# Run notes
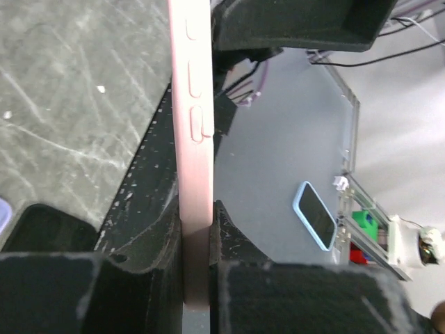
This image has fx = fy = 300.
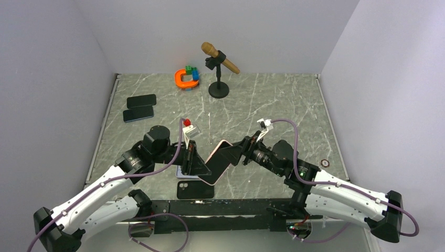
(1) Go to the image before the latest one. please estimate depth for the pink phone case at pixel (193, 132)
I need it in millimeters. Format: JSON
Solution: {"answer_mm": 97}
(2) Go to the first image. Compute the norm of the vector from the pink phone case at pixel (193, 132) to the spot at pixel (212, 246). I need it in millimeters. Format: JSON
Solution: {"answer_mm": 36}
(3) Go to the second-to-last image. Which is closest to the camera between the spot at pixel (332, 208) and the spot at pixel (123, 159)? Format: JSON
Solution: {"answer": "spot at pixel (123, 159)"}
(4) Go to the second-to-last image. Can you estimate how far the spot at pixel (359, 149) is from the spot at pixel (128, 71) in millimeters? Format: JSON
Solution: {"answer_mm": 1263}
